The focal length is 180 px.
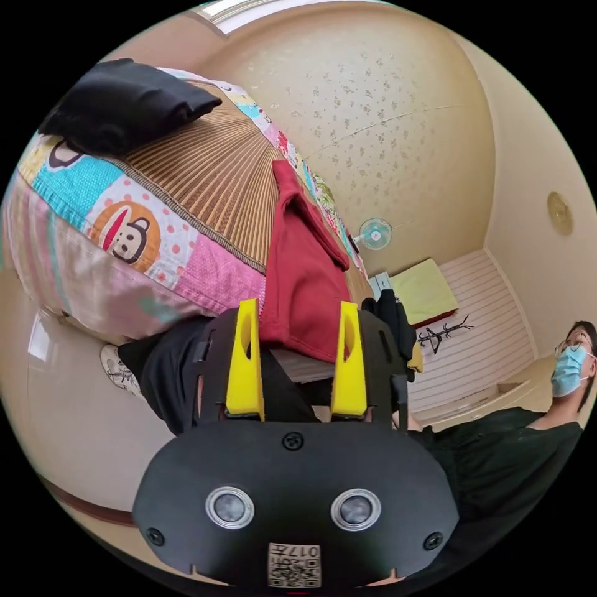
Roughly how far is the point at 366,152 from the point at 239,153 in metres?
1.677

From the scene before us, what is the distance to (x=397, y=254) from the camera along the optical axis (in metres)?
2.578

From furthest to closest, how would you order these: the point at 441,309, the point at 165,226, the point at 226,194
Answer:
the point at 441,309 → the point at 226,194 → the point at 165,226

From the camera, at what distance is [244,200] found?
31.9cm

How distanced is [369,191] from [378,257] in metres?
1.168

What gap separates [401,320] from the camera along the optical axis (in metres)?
0.857

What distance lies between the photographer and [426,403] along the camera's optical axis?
219.3 centimetres

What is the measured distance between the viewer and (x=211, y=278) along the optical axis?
0.200 metres

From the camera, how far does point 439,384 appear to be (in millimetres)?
2167

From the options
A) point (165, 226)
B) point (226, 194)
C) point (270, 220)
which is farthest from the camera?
point (270, 220)

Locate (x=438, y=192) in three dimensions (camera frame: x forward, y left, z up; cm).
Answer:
(159.7, -180.6, 148.2)

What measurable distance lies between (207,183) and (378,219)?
201.4 centimetres

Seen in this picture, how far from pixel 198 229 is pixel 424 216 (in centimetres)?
281.6

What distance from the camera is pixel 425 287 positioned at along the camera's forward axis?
8.239 feet

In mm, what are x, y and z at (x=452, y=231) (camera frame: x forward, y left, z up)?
(2107, -2508, 1215)

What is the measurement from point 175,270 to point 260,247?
17.1 cm

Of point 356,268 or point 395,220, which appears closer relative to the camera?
point 356,268

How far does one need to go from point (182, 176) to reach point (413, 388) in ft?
11.248

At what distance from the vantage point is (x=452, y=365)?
6.990 feet

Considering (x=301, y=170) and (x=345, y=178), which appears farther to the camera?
(x=345, y=178)

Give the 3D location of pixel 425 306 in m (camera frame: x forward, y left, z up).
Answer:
(2.429, -2.002, -0.019)

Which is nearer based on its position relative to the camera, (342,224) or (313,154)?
(313,154)

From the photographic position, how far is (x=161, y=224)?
0.144 m
